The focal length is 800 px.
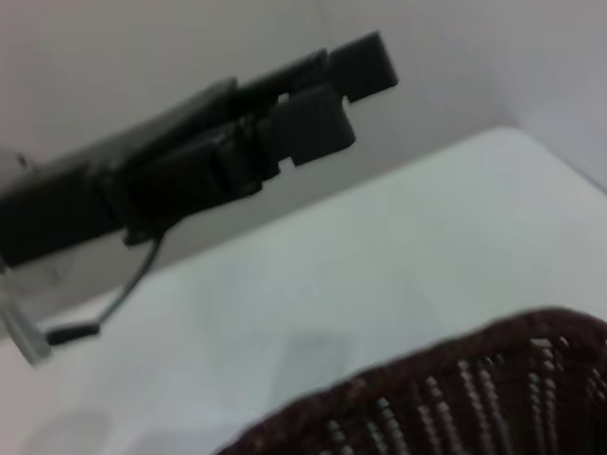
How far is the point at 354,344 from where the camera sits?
1.674ft

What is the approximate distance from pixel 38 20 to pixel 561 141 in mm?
414

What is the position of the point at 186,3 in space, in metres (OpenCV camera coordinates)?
(-0.096, -0.184, 0.675)

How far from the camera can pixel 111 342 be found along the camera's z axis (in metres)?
0.597

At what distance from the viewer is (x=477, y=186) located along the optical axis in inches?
23.92

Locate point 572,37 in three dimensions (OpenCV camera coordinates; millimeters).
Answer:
(168, -119, 501)

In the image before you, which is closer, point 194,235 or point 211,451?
point 211,451

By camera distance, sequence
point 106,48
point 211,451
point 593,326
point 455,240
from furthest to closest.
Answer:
1. point 106,48
2. point 455,240
3. point 211,451
4. point 593,326

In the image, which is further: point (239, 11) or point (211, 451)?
point (239, 11)

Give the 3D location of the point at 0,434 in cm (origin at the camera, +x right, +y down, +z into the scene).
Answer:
(-20.5, 14.1, 55.2)

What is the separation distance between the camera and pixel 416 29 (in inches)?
28.57

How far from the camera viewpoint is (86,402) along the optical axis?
54.9 centimetres

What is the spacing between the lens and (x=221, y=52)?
0.701 metres

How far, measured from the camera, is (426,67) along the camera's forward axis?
2.419ft

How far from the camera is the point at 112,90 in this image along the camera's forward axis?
2.288ft

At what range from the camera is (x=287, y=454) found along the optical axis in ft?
1.097

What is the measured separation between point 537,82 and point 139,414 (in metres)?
0.362

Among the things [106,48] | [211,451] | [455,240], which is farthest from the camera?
[106,48]

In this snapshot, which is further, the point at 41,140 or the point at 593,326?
the point at 41,140

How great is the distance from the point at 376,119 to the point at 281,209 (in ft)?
0.400

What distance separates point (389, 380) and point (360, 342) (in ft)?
0.564

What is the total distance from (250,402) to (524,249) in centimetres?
20.8

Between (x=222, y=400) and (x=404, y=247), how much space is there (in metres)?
0.171
